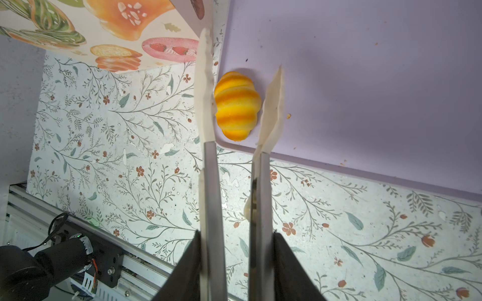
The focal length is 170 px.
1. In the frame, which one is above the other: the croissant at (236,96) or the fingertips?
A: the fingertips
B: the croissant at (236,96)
B: the croissant at (236,96)
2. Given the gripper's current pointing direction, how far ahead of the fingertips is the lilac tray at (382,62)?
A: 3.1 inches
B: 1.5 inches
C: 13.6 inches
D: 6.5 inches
D: 6.5 inches
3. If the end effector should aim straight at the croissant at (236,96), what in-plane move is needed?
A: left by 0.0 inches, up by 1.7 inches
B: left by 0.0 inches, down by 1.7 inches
A: left by 0.0 inches, up by 1.7 inches
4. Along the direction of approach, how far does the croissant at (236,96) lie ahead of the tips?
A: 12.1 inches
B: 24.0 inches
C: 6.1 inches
C: 6.1 inches
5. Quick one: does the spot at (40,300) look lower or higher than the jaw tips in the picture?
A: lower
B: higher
A: lower
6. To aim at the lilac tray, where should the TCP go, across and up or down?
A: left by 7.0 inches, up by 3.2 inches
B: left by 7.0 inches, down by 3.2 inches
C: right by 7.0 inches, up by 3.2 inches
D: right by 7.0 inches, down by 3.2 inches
C: right by 7.0 inches, up by 3.2 inches
